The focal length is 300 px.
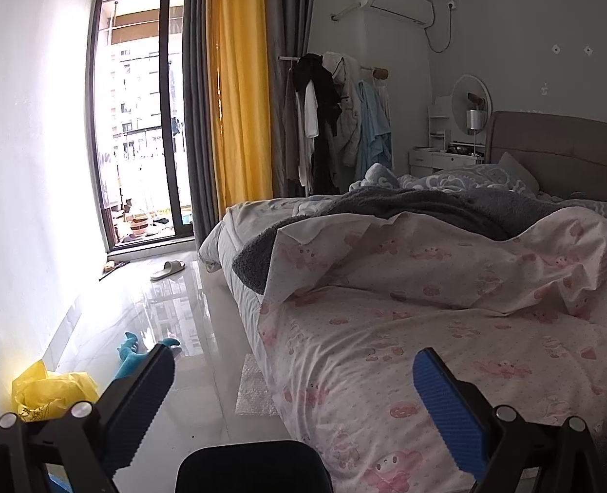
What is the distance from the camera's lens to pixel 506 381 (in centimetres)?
26.6

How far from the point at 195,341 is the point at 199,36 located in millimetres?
1875

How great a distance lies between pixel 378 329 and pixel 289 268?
176 mm

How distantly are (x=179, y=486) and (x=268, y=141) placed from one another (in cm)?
204.7

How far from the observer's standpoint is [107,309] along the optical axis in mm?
1327

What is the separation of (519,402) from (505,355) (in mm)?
96

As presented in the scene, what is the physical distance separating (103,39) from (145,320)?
233.4 centimetres

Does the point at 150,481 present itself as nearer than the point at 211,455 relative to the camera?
No

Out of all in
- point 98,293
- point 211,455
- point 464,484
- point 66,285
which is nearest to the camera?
point 464,484

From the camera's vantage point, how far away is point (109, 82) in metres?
1.807

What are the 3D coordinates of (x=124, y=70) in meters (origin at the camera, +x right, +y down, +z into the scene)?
(-1.450, -1.493, 1.847)

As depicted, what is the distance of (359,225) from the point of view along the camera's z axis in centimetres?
49.9

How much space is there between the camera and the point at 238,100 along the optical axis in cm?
184.3

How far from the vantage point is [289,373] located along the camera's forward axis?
0.453m

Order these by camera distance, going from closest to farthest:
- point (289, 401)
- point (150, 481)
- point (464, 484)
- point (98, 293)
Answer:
point (464, 484) → point (289, 401) → point (150, 481) → point (98, 293)

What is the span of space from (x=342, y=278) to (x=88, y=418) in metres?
0.490

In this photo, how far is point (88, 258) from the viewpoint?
1.566m

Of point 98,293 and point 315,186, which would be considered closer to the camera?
point 98,293

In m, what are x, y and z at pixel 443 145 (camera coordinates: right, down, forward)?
(1.308, -0.957, 2.490)

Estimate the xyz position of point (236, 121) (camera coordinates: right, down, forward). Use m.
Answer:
(-0.443, -0.841, 1.857)

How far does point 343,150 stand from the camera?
230.9 cm

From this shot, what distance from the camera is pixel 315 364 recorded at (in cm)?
38.9
